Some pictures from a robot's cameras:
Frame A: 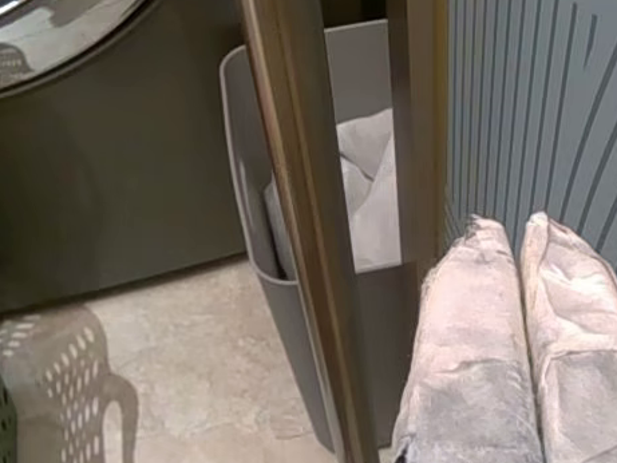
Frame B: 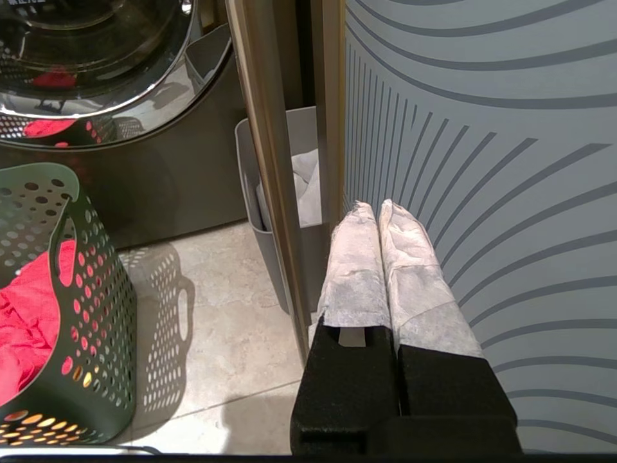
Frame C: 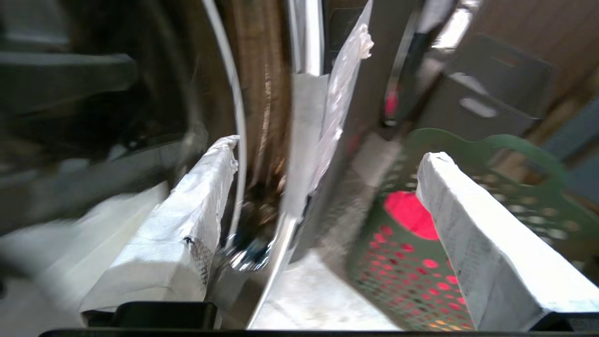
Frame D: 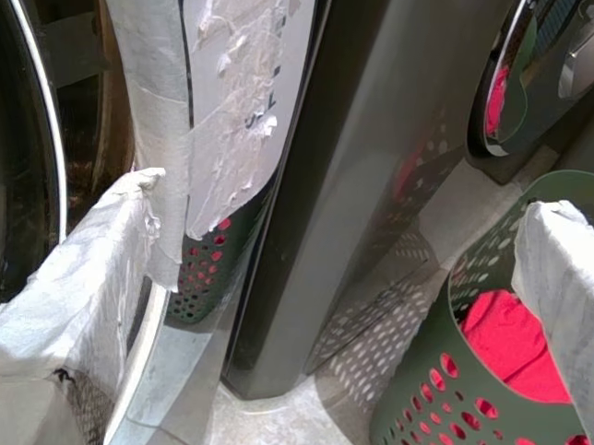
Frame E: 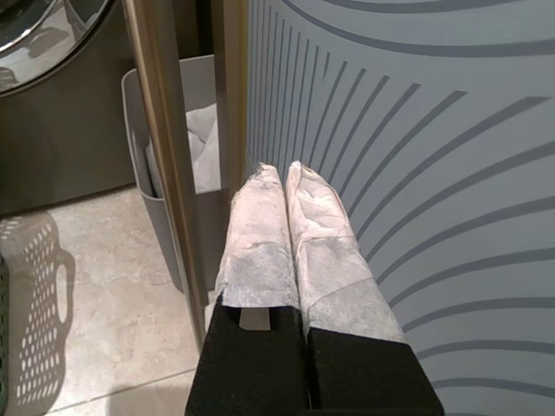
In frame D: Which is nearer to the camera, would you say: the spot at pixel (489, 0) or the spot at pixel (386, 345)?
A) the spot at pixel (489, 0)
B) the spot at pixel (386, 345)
A
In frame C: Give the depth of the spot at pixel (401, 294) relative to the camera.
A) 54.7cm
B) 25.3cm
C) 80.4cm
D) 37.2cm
A
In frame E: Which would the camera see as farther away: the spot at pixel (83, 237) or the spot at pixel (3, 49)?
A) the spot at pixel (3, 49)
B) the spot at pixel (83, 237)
B
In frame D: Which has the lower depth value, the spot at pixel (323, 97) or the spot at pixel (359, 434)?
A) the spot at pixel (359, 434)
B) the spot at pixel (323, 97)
B
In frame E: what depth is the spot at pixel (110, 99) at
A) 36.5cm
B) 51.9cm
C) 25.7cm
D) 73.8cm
D
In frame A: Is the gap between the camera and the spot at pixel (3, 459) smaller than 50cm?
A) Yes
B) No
B
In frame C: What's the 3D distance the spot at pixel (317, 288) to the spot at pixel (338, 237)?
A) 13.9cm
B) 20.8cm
A
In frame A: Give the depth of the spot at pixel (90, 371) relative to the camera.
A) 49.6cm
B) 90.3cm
B
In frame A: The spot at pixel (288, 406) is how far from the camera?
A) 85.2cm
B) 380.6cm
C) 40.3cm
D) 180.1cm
A
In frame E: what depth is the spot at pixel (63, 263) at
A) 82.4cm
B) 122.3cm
A
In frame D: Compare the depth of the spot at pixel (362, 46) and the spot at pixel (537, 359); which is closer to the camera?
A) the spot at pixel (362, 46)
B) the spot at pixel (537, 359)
A
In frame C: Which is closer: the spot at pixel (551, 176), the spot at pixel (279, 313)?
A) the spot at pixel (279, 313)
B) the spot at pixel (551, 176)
B
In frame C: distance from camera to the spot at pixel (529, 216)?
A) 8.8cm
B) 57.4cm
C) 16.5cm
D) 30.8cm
B
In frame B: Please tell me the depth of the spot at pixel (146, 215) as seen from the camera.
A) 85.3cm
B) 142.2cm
A
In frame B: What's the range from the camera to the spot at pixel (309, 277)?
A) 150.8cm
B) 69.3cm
B
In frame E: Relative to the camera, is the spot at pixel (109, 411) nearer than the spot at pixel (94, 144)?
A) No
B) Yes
B
